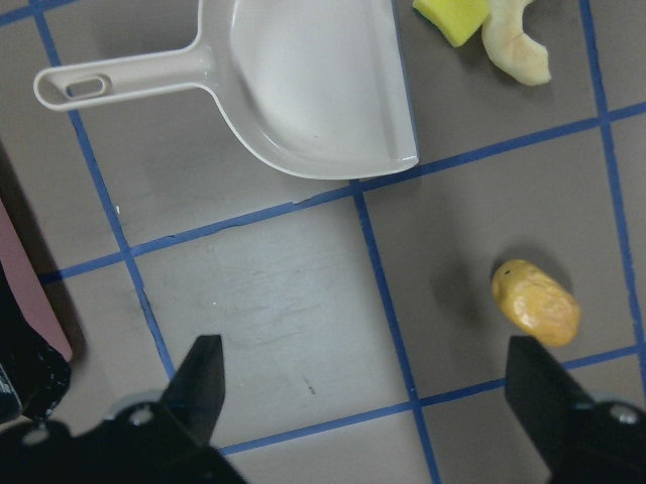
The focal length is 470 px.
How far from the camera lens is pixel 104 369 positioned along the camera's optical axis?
1.573ft

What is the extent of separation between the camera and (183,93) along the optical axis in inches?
17.83

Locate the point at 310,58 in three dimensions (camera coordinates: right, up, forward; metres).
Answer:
(-0.015, 0.163, 0.419)

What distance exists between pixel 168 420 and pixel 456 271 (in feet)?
1.309

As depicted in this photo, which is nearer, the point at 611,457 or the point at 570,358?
the point at 611,457

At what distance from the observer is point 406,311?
46.5 cm

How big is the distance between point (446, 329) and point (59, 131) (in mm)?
427

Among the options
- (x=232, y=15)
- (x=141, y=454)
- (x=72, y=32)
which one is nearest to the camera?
(x=141, y=454)

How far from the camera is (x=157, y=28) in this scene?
45.1 cm

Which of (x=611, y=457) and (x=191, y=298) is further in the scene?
(x=191, y=298)

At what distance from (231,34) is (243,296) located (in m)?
0.247

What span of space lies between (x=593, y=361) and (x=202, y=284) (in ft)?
1.313

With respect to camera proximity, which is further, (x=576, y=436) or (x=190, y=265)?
(x=190, y=265)

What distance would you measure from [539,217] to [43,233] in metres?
0.490

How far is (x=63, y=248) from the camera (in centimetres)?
46.7

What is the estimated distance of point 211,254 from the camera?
1.540ft

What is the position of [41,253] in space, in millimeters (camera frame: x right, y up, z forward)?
(-287, -13, 468)

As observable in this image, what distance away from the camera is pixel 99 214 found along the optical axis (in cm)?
46.3

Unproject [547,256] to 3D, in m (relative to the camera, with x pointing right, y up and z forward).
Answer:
(0.215, -0.015, 0.457)

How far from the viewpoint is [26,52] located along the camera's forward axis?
454 mm

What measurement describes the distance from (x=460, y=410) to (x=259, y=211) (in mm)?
286

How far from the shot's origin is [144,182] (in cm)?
46.1

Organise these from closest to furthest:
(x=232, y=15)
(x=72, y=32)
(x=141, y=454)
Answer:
(x=141, y=454) < (x=232, y=15) < (x=72, y=32)
